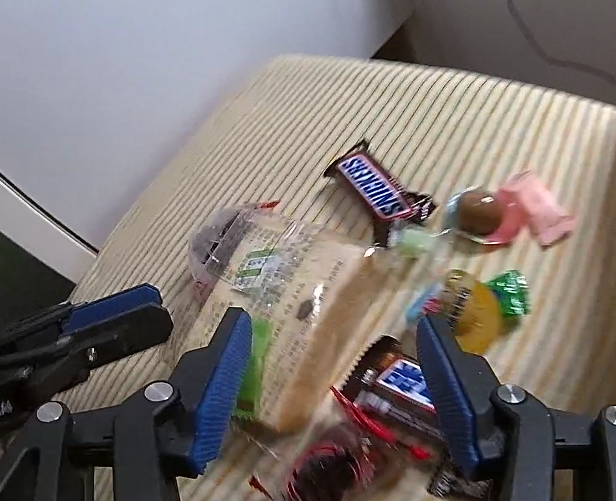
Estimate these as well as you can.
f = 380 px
Input: I'm trying to figure out if the chocolate ball located at <480, 207> or the jelly cup located at <471, 313> is closer to the camera. Which?
Output: The jelly cup
Input: closer one? the spot at pixel <575, 408> / the pink wrapper located at <539, 207>
Output: The spot at pixel <575, 408>
Input: Please determine how far apart the pink wrapper located at <539, 207> and the jelly cup located at <471, 313> are.
Output: About 2.9 inches
